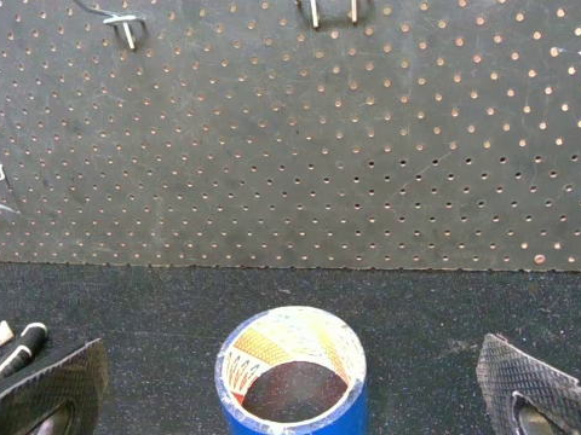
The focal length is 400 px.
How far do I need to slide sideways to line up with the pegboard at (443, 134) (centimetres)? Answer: right: 11
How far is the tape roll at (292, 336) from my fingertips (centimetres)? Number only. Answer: 18
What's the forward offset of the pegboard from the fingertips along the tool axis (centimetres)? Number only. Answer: 23
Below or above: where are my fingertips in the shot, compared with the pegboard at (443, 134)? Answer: below
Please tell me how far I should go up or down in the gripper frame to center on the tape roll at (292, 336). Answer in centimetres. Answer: down: 13
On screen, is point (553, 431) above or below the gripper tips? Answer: below
